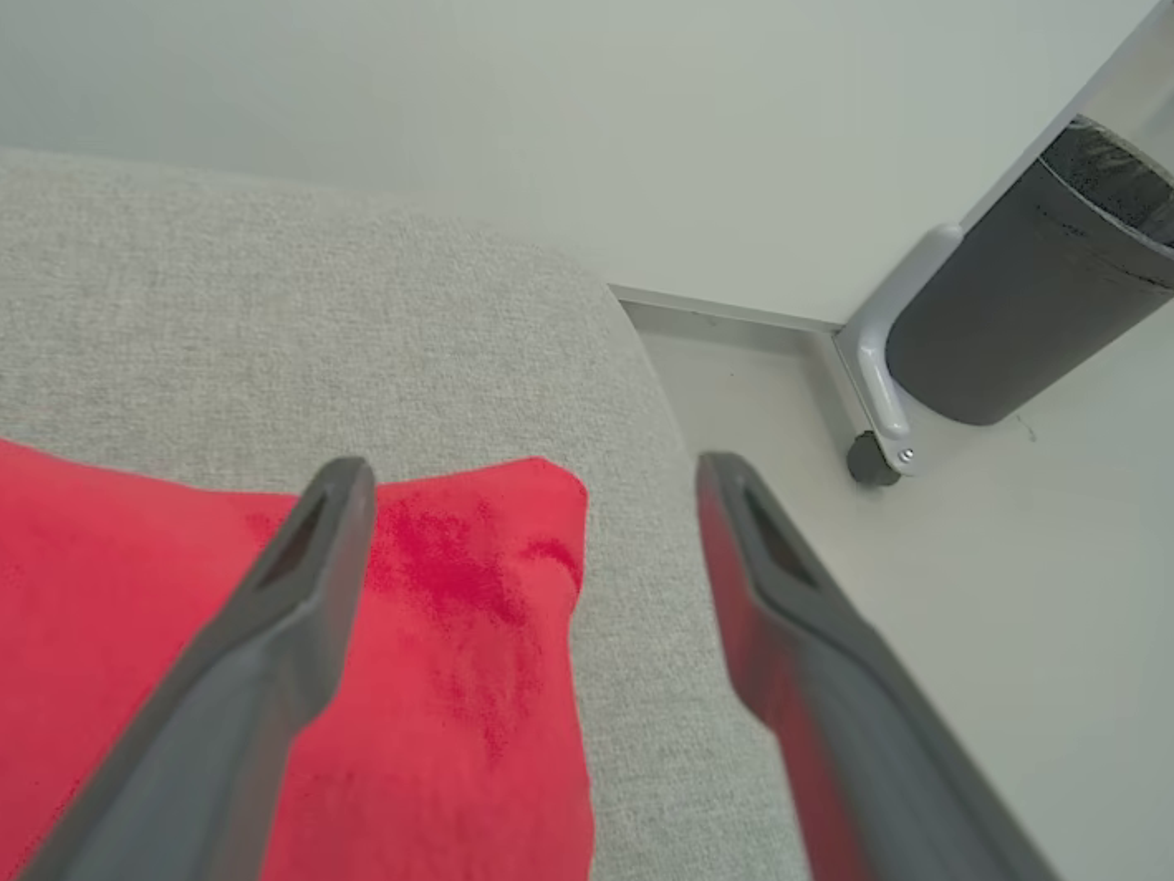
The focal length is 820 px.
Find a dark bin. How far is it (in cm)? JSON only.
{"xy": [1095, 239], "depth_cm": 78.7}
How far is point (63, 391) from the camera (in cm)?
27.7
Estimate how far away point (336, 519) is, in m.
0.098
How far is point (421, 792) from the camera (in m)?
0.163
